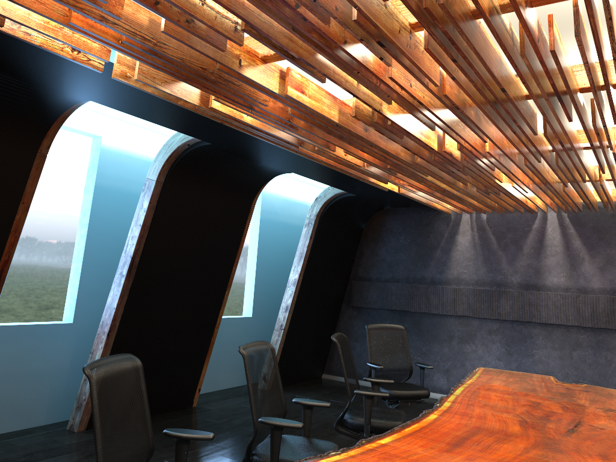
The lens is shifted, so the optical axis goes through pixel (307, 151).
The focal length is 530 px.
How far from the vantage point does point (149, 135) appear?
724 cm

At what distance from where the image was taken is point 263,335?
897 cm

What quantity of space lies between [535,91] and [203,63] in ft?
6.95

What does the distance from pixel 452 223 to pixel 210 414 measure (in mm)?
4797

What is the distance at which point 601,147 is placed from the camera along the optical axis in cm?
435

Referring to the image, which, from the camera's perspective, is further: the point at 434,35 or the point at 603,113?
the point at 603,113

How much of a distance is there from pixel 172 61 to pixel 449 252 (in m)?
6.84

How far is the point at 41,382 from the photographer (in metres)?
5.72

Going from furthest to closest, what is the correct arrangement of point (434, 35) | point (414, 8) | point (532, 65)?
point (532, 65), point (434, 35), point (414, 8)

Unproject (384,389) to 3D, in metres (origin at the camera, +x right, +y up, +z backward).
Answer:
(0.85, -2.64, -5.86)

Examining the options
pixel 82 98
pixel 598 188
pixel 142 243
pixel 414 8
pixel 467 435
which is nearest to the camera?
pixel 414 8

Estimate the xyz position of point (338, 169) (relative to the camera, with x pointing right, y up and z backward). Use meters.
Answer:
(0.34, -0.20, -5.94)

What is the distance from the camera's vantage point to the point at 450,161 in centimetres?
518

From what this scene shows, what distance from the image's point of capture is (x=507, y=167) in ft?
17.6

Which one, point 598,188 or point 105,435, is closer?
point 105,435

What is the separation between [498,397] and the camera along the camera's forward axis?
4533 millimetres

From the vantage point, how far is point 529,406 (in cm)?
424

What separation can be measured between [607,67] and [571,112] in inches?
26.8

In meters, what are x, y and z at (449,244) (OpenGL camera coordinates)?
(2.38, -1.55, -8.84)

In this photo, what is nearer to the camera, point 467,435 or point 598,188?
point 467,435

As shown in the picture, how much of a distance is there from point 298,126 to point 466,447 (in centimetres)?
250

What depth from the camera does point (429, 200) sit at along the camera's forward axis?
26.0 ft

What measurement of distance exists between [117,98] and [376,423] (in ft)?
11.4
